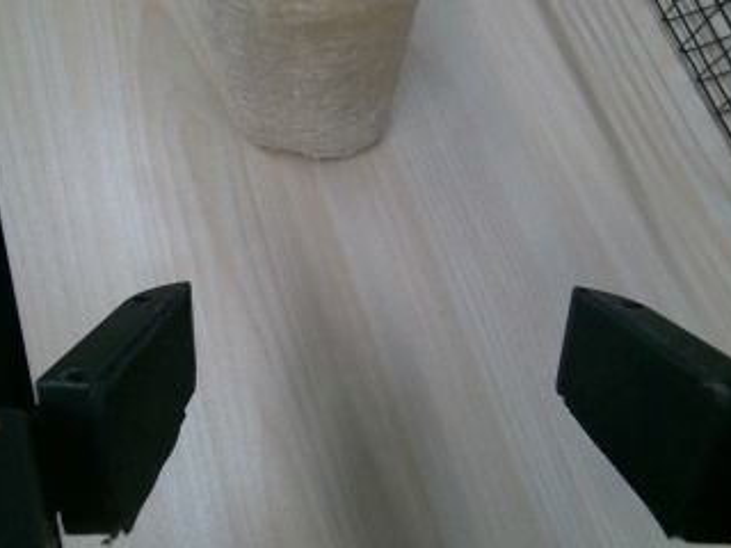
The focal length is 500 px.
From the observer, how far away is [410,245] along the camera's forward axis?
16.4 cm

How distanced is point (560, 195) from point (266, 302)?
0.104 metres

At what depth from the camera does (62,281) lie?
0.508 feet

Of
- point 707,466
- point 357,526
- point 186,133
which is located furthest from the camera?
point 186,133

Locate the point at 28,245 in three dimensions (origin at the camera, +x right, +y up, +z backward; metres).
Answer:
(-0.112, 0.010, -0.157)

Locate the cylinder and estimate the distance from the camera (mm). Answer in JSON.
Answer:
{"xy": [314, 78], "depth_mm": 129}

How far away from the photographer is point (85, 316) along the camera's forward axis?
15.3cm

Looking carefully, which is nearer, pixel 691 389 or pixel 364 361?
pixel 691 389

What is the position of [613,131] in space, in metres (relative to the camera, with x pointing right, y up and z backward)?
(0.085, 0.049, -0.177)

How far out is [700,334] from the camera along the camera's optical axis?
0.163 meters

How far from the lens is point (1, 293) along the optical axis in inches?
9.32

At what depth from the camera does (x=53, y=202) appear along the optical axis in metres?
0.161

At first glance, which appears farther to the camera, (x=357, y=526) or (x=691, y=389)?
(x=357, y=526)

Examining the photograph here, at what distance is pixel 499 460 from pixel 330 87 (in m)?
0.118

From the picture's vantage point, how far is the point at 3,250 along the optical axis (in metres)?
0.245

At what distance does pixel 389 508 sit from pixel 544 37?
169 millimetres

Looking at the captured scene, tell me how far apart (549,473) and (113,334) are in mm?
131

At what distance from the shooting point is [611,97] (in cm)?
18.0
